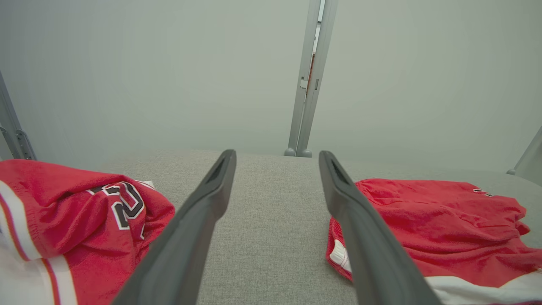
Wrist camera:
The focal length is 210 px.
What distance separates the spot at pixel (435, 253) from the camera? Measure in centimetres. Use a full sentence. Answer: The photo places the spot at pixel (435, 253) at a depth of 23.9 cm.
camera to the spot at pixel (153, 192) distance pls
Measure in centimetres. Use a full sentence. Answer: The distance from the camera to the spot at pixel (153, 192) is 23.8 cm.
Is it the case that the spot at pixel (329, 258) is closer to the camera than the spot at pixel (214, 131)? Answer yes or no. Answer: yes
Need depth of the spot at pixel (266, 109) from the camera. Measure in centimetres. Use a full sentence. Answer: The spot at pixel (266, 109) is at a depth of 71.6 cm.
